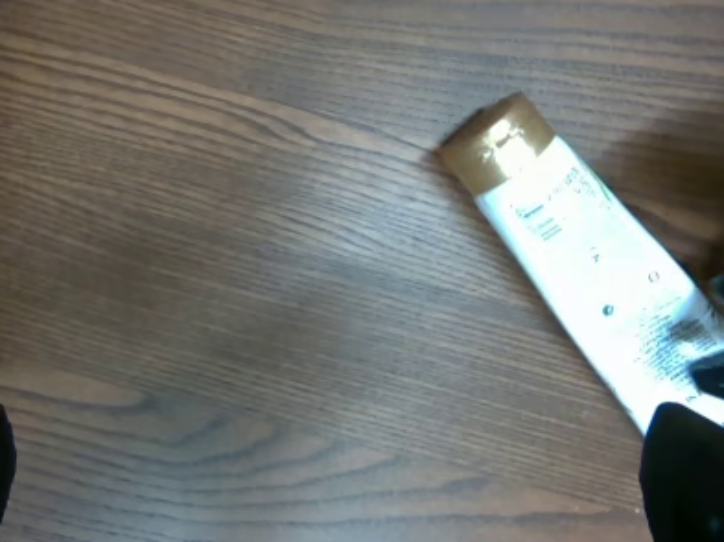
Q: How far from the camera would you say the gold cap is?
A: 29.1 cm.
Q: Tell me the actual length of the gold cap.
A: 4.9 cm.
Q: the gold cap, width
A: 3.5 cm.
